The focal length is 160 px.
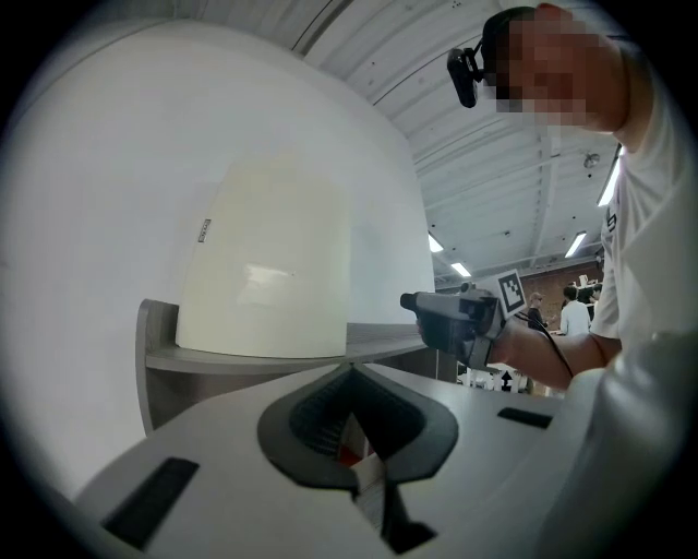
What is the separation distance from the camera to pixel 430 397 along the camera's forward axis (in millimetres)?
63

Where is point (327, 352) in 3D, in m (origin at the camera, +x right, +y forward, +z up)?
(-0.033, 0.239, -0.114)

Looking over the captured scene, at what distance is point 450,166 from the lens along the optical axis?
1.487 m

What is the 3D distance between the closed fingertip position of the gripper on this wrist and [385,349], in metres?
0.239

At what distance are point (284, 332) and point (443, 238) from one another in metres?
3.528

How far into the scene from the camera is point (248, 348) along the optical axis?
18.7cm

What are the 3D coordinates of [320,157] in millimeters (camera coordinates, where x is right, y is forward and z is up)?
(-96, 467, 399)

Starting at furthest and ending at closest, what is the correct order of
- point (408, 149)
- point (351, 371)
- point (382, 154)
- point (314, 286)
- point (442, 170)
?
point (442, 170)
point (408, 149)
point (382, 154)
point (314, 286)
point (351, 371)

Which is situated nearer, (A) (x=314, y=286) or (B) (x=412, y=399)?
(B) (x=412, y=399)

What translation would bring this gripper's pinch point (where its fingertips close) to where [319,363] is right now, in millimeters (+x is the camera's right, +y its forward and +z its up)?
(-50, 105, -66)

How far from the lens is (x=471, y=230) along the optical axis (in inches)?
103.15

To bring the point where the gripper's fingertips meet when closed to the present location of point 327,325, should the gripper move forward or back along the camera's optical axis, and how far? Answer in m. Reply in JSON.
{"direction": "forward", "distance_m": 0.138}

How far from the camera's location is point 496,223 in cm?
226.6

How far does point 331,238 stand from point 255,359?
0.721 ft

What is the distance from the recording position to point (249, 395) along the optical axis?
0.065m

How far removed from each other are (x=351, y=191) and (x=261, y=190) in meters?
0.370

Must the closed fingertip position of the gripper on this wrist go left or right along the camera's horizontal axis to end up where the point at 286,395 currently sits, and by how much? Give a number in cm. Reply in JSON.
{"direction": "left", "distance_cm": 4.0}

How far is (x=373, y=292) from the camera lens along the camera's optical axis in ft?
1.667

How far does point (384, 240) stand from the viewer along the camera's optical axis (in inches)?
23.83

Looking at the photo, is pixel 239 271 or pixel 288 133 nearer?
pixel 239 271

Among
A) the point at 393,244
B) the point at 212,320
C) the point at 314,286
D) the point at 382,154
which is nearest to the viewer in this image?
the point at 212,320

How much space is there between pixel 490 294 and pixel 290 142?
2.033 feet

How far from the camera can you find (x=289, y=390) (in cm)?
7.5

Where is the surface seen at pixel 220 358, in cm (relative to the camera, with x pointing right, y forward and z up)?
(-15.1, 15.3, -9.5)

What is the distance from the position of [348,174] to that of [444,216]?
2.494m

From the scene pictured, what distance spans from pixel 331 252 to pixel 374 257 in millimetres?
294

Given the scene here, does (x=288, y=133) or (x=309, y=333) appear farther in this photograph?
(x=288, y=133)
